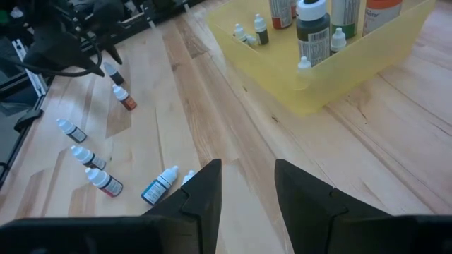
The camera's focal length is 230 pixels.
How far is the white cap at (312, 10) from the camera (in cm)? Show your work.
Real size ≈ 3.0 cm
Opposite edges: (296, 10), (326, 10)
Apparent size = 326 − 296 = 30 px
Distance from the camera = focal length × real size ÷ apparent size = 230 × 3.0 ÷ 30 = 23.0 cm
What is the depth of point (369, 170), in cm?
20.1
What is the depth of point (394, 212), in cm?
17.5
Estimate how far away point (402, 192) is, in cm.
18.1
